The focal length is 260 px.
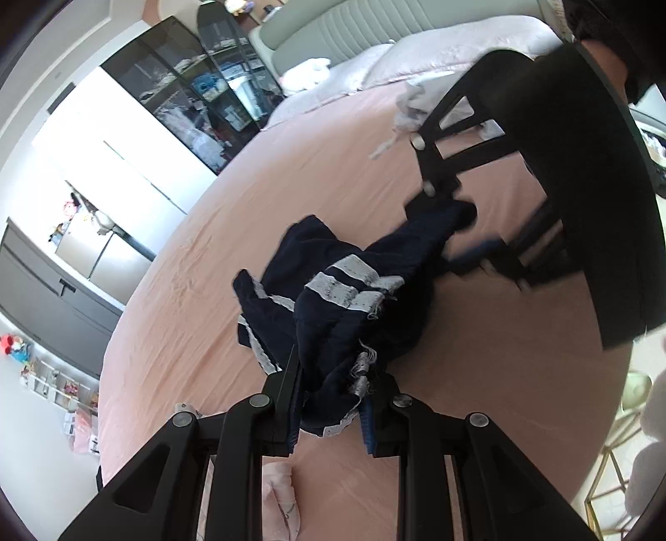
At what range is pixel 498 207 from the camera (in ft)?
0.687

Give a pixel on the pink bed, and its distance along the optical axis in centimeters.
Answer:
[499, 374], 14.6 centimeters

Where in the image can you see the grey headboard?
(353, 29)

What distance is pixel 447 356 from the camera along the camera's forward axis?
0.177m

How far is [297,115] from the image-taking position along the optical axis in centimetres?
89.1

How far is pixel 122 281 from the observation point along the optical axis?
5.399 ft

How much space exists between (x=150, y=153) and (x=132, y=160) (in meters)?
0.166

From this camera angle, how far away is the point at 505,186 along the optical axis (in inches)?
8.42

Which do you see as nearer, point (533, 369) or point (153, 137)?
point (533, 369)

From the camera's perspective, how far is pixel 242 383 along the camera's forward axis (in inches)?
10.65

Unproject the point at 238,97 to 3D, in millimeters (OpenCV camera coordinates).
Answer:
(-888, -1802, 1875)

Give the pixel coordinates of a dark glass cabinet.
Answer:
(200, 104)

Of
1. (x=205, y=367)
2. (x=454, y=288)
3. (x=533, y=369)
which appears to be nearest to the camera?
(x=533, y=369)

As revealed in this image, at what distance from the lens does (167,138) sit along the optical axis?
1.588 metres

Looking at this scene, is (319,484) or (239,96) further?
(239,96)

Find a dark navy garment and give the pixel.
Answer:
(353, 300)

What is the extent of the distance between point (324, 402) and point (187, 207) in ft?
7.507

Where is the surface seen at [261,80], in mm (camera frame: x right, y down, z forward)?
(-680, -2003, 1870)

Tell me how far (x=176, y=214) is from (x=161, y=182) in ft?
1.051

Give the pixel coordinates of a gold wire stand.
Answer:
(612,479)

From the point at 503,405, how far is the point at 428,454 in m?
0.129

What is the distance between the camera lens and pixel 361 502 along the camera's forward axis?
140mm
